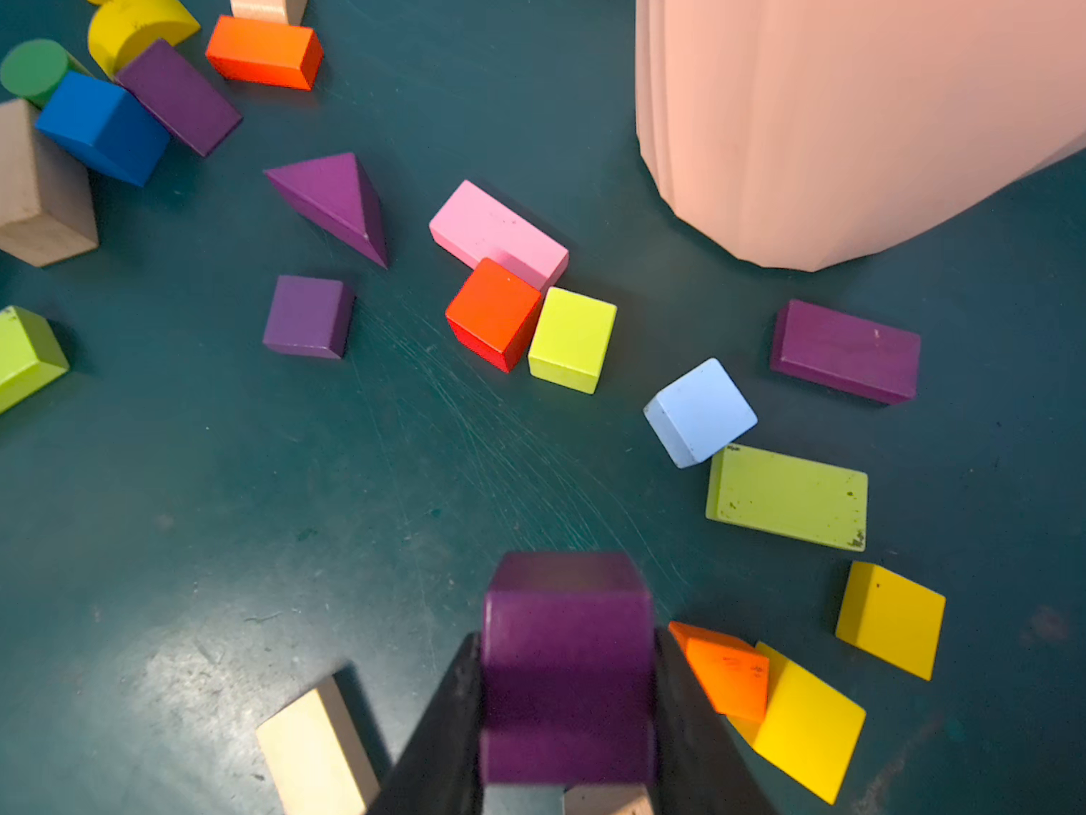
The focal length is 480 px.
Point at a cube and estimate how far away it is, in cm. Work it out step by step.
Location: (307, 317)
Opposite edges: (302, 355), (315, 279)
Size in pixels = sqrt((315 - 302)**2 + (355 - 279)**2) = 77 px
True size ~ 3.3 cm
Depth = focal length * true size / size in pixels = 480 * 3.3 / 77 = 20.6 cm
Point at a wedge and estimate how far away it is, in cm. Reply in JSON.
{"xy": [334, 198], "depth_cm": 20.8}
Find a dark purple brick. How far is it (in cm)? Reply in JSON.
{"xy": [568, 647], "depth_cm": 8.2}
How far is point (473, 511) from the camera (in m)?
0.207
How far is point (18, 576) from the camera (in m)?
0.198
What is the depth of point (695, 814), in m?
0.065
